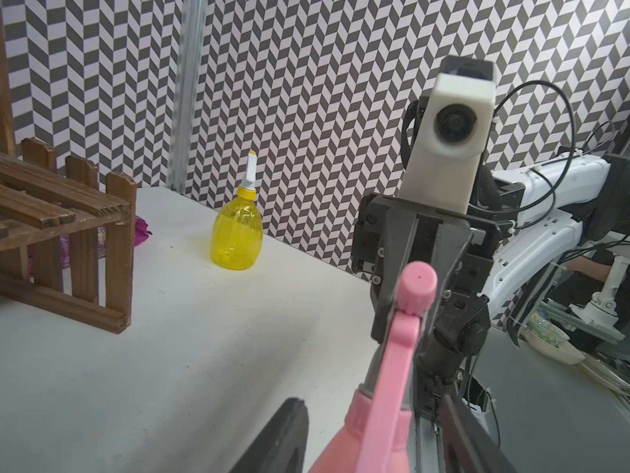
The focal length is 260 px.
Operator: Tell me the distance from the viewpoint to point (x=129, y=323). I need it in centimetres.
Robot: 33.9
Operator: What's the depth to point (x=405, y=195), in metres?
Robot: 0.190
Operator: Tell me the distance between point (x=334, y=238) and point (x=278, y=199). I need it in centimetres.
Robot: 18.6
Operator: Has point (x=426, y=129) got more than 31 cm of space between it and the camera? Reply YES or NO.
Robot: NO
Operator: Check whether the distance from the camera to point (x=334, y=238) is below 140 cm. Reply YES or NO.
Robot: YES
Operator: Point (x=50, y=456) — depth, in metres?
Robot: 0.221
